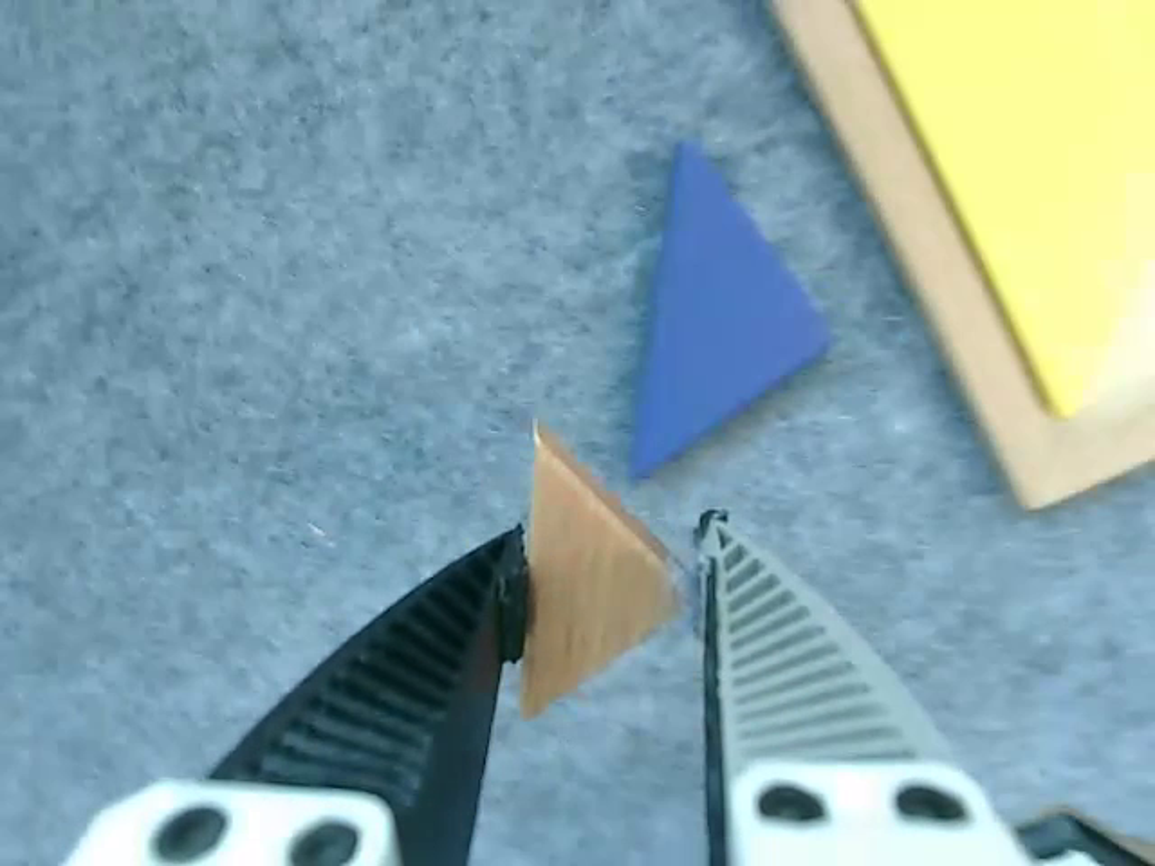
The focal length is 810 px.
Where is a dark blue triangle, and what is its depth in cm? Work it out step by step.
Location: (735, 323)
Edge pixels: (652, 309), (827, 333)
Size in pixels = sqrt((827 - 652)^2 + (333 - 309)^2) = 177 px
True size: about 3.2 cm
Distance = focal length * true size / size in pixels = 810 * 3.2 / 177 = 14.6 cm
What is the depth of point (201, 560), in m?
0.19
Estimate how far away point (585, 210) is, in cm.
15.3
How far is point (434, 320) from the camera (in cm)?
16.3
